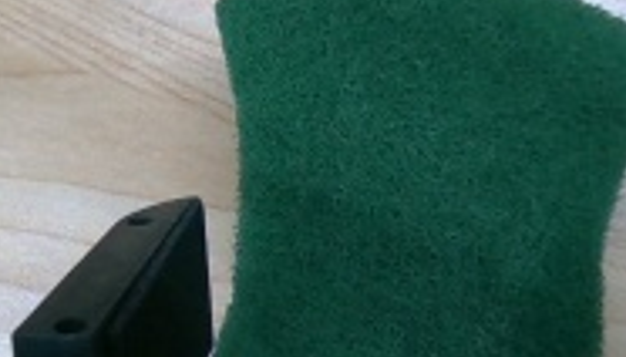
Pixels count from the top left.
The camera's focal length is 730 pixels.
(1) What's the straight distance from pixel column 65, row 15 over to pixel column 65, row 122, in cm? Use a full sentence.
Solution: The estimated distance from pixel column 65, row 122 to pixel column 65, row 15 is 2.2 centimetres.
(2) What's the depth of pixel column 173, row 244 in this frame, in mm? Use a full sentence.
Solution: Pixel column 173, row 244 has a depth from the camera of 88 millimetres.
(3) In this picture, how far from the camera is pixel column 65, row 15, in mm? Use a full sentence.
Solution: Pixel column 65, row 15 has a depth from the camera of 155 millimetres.
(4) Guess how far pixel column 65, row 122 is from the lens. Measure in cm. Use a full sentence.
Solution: The camera is separated from pixel column 65, row 122 by 15.3 centimetres.
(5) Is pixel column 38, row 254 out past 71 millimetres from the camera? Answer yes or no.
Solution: yes
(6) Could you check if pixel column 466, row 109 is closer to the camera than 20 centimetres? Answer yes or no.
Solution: yes
